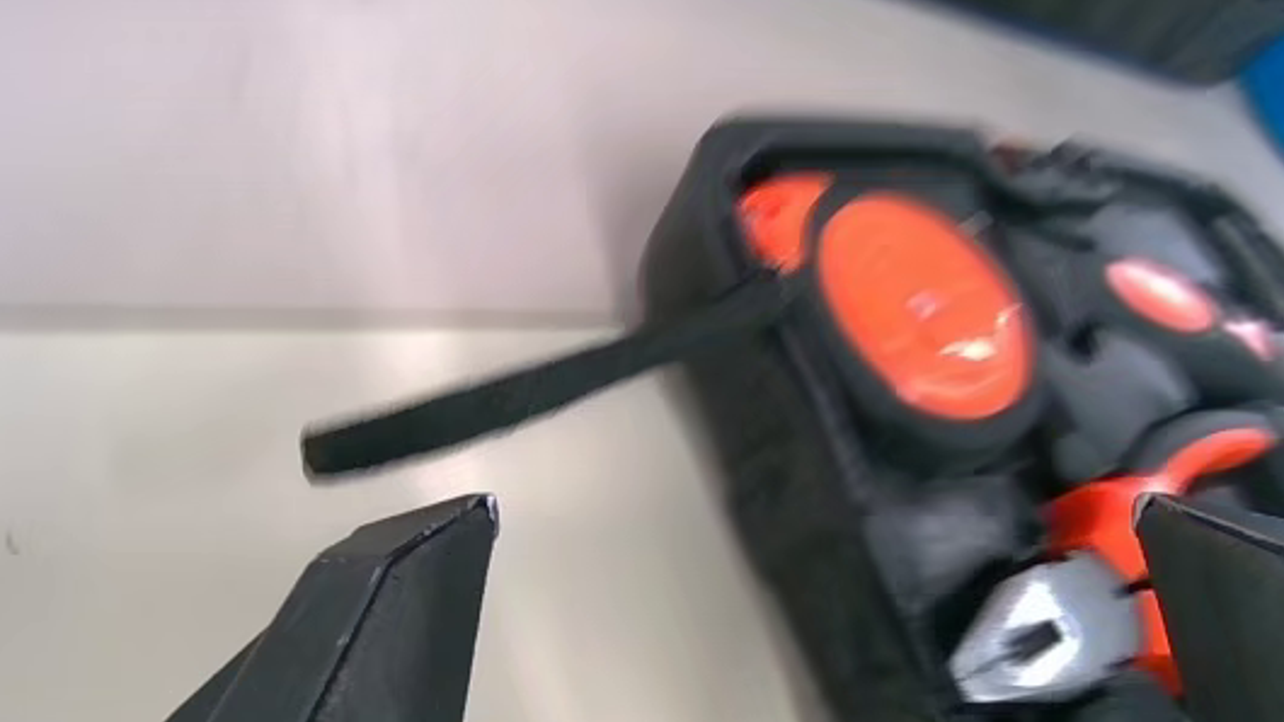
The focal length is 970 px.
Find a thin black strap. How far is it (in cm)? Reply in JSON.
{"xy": [536, 388], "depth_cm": 13.1}
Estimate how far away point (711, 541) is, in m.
0.16
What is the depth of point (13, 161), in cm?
12.9
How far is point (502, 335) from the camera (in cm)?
15.7
